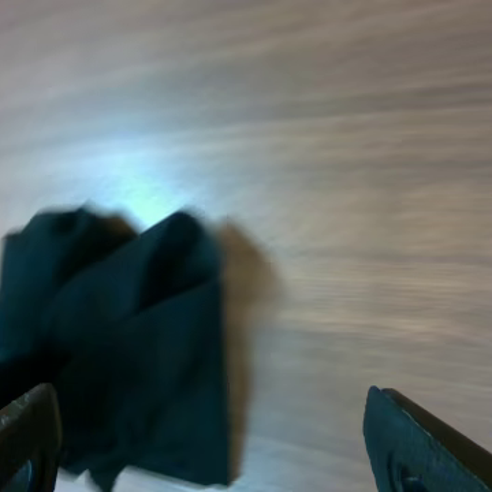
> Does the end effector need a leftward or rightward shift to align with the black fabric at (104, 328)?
Left.
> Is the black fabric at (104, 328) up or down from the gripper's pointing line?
Down.
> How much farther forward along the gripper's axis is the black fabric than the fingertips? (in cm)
19.0 cm.
